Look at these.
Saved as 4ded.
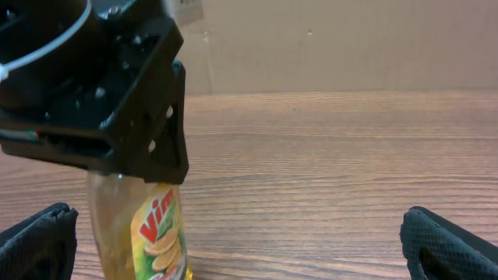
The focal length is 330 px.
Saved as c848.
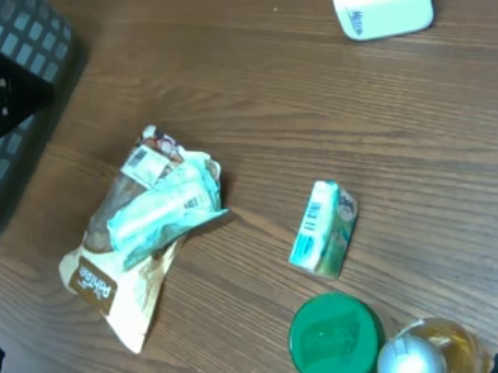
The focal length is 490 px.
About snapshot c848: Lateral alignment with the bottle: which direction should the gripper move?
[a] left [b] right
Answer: [b]
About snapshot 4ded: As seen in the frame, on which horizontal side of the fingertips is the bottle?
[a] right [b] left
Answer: [b]
